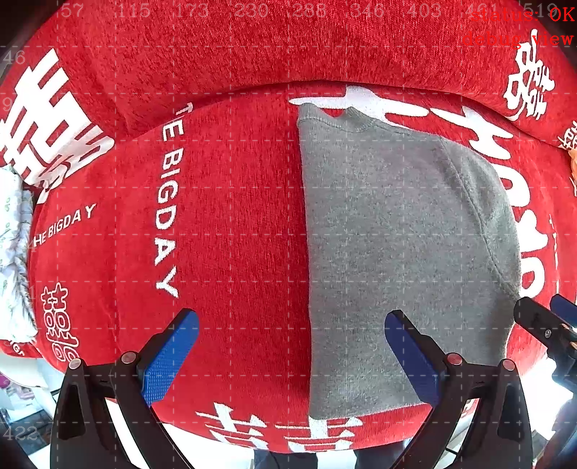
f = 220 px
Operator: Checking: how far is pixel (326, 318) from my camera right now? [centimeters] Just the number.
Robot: 16
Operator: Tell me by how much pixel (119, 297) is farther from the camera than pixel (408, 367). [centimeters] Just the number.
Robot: 17
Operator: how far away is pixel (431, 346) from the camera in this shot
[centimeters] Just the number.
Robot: 7
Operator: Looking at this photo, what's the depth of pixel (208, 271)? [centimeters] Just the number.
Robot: 22
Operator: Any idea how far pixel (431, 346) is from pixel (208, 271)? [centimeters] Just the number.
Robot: 21
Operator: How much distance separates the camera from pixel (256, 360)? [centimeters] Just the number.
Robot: 20
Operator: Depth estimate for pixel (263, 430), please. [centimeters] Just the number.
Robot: 19
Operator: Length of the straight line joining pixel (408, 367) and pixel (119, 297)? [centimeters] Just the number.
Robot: 34
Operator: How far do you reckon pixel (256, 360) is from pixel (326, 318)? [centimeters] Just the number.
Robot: 9
